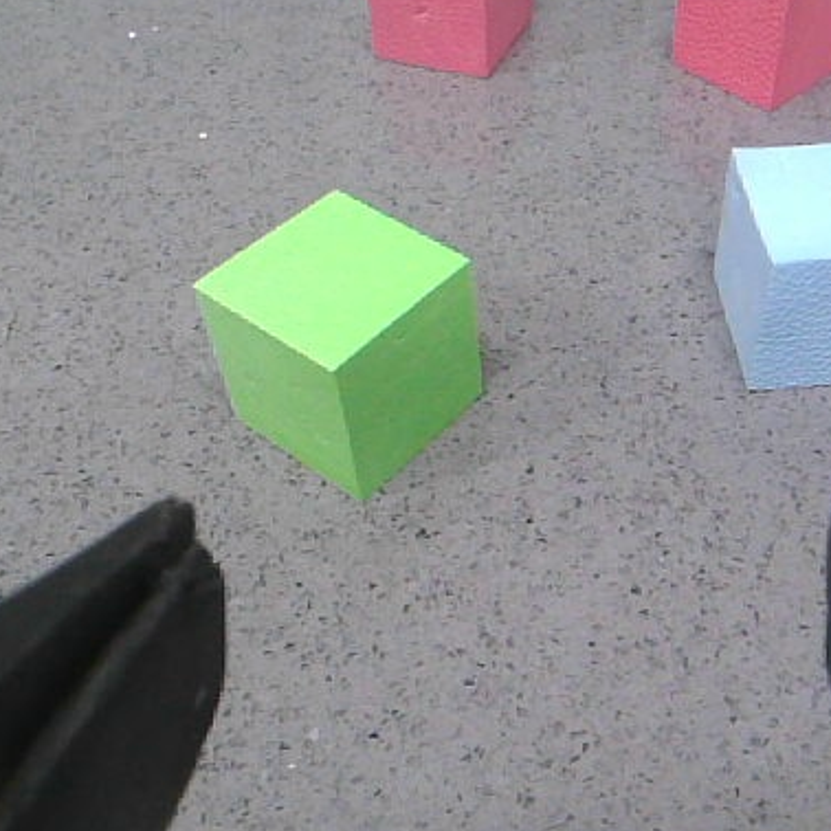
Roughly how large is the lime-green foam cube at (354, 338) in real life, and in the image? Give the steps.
Physical span ~ 8.3 cm
Edges: (264, 237), (439, 432)
Apparent span = sqrt((439 - 264)**2 + (432 - 237)**2) = 262 px
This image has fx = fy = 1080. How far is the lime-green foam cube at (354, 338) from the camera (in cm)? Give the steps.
Distance from the camera = focal length * physical span / apparent span = 1080 * 8.3 / 262 = 34.2 cm
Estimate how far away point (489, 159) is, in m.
0.471
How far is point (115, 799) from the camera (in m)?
0.086
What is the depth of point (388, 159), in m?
0.472
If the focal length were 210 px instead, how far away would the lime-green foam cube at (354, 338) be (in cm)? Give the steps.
Distance from the camera = focal length * physical span / apparent span = 210 * 8.3 / 262 = 6.7 cm
